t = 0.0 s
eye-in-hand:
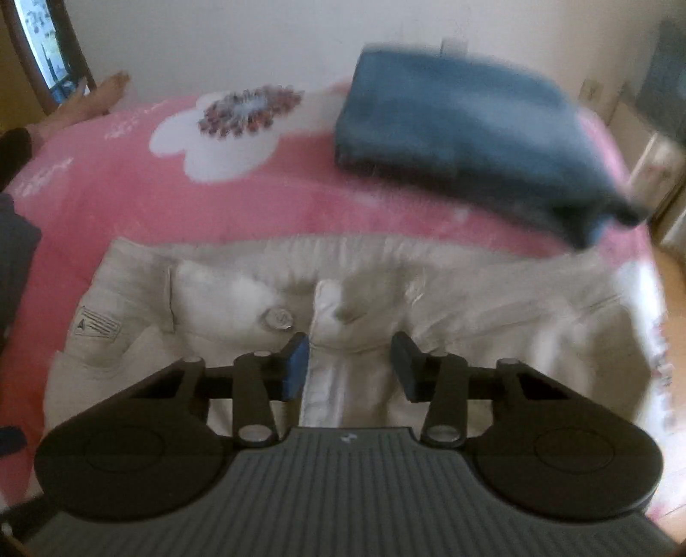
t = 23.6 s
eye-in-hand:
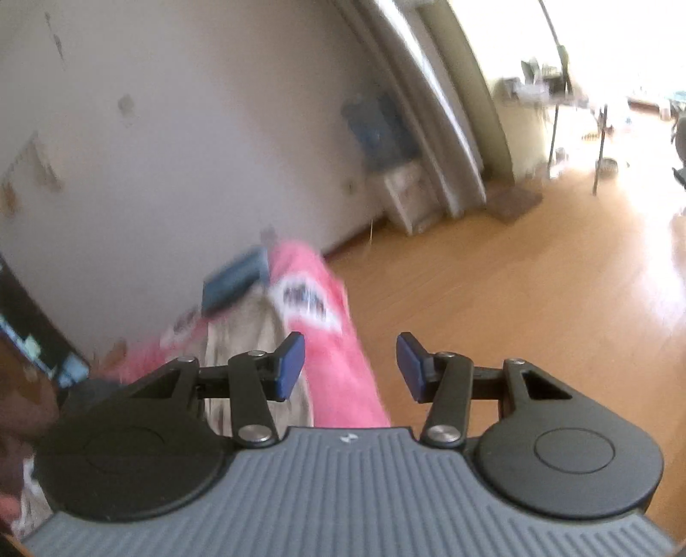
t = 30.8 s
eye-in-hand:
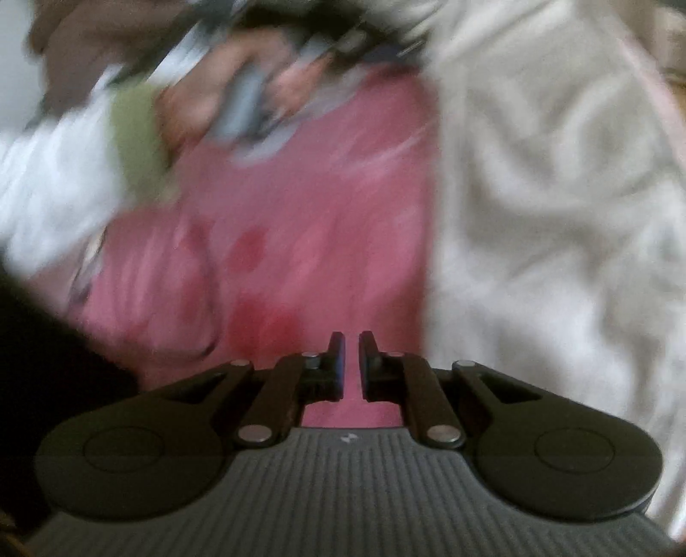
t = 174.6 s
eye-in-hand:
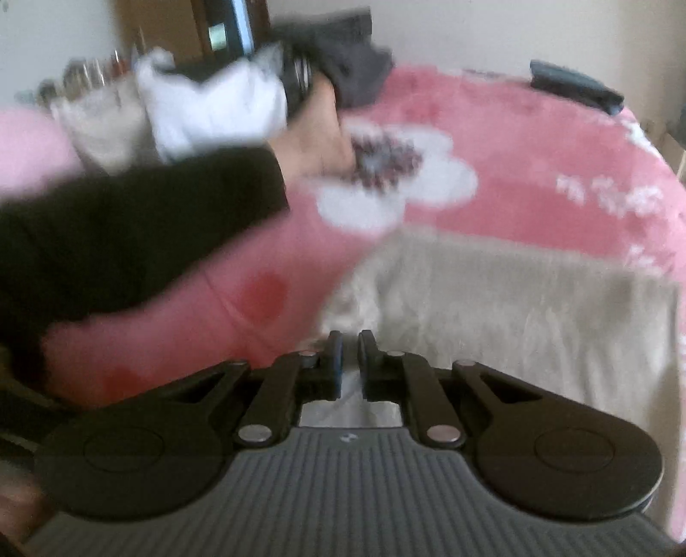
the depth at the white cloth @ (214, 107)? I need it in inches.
Somewhere near 14.3 inches.
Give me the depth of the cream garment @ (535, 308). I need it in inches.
I'd say 6.0 inches.
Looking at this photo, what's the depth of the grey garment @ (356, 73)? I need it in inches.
18.5 inches or so.
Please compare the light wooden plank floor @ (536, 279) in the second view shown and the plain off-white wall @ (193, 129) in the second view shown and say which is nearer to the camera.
Pretty sure it's the light wooden plank floor.
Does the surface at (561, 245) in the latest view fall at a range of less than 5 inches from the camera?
No.
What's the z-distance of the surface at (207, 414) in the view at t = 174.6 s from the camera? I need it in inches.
Maybe 2.4 inches.
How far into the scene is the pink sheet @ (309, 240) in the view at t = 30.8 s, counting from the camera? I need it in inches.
I'd estimate 9.8 inches.
